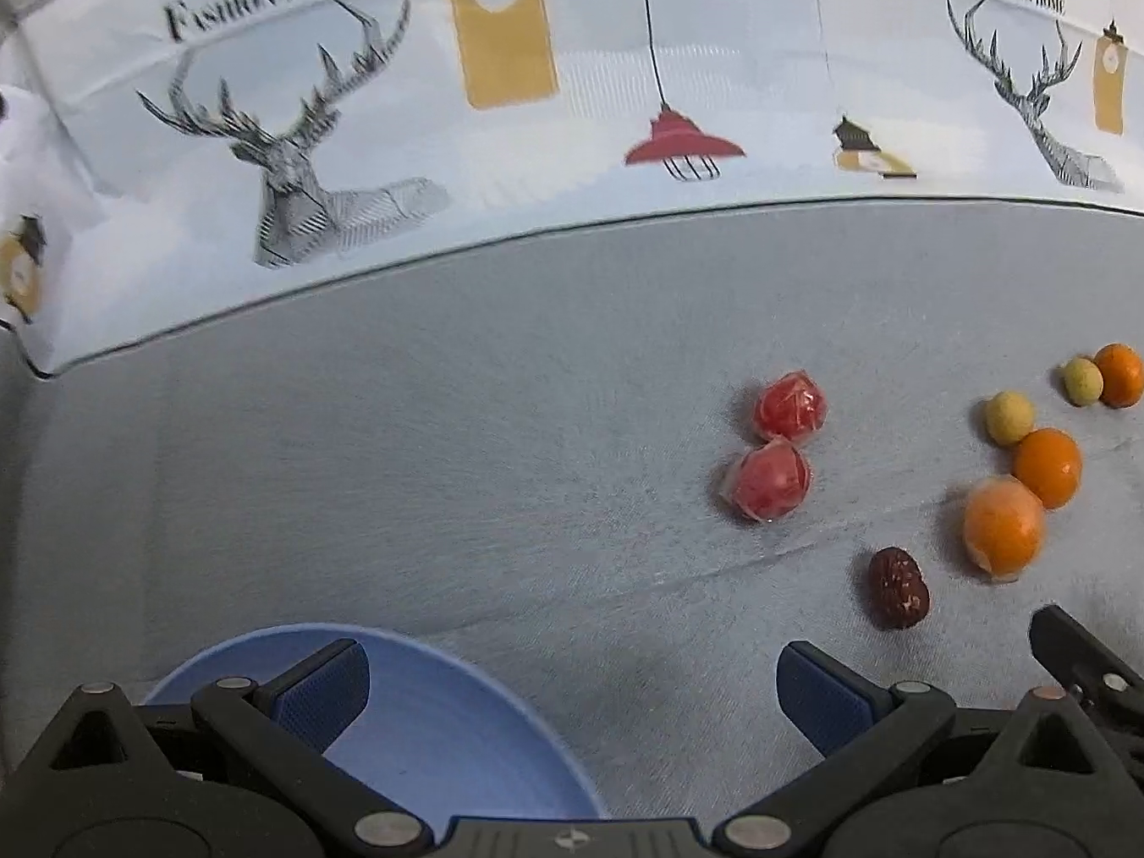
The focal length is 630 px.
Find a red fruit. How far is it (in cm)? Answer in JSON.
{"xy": [790, 407], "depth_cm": 23.6}
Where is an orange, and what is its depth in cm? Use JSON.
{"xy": [1049, 464], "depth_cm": 21.9}
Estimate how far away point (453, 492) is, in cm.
24.7
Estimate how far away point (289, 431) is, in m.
0.26
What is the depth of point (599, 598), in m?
0.23
